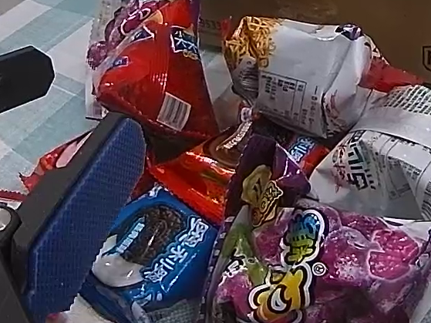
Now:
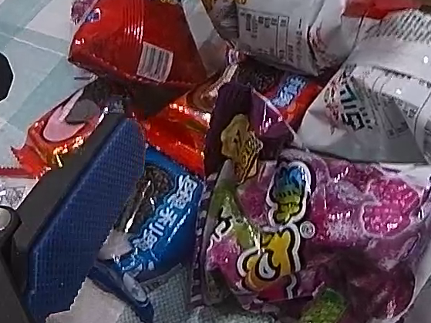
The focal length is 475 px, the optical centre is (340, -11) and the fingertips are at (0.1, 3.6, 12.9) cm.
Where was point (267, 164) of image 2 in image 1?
[284, 210]
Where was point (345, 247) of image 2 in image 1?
[352, 287]
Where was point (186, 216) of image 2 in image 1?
[196, 255]
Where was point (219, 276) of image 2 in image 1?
[229, 308]
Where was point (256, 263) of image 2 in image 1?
[268, 297]
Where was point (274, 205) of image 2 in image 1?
[287, 247]
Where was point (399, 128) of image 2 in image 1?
[401, 189]
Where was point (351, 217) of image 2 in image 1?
[358, 261]
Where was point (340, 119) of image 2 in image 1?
[346, 178]
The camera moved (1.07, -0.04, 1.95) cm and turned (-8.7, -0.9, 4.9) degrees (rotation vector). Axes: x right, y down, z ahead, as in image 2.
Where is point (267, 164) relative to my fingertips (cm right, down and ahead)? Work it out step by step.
Same point in image 1: (284, 210)
Lens distortion: large, but it mostly cancels out here
Without the rotation = (284, 210) rotated by (8.7, 0.9, -4.9) degrees = (309, 131)
Shift in x = 309 − 267 = 42 px
Pixels from centre = 309 − 340 = -31 px
Depth = (focal length × move right − pixels from centre × move ahead) ÷ shift = (475 × 1.07 − (-31) × 1.95) ÷ 42 = (508.25 − (-60.45)) ÷ 42 = 568.7 ÷ 42 = 13.5 cm
Right of the camera ≈ -2.2 cm
Down from the camera ≈ 5.3 cm
From the fingertips = (right, down, depth) − fingertips = (-2.2, 5.3, 13.5) − (0.1, 3.6, 12.9) = (-2.3, 1.7, 0.6) cm
Would closing now pinch that exact spot? maybe
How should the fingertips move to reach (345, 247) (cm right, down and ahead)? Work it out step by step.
Same point in image 1: (352, 287)
Lens distortion: too large to triangulate
Estimated depth ≈ 11.5 cm
Right of the camera ≈ 0.1 cm
Down from the camera ≈ 7.0 cm
From the fingertips = (right, down, depth) − fingertips = (0.1, 7.0, 11.5) − (0.1, 3.6, 12.9) = (0.0, 3.4, -1.4) cm
Would closing now pinch that exact spot? no
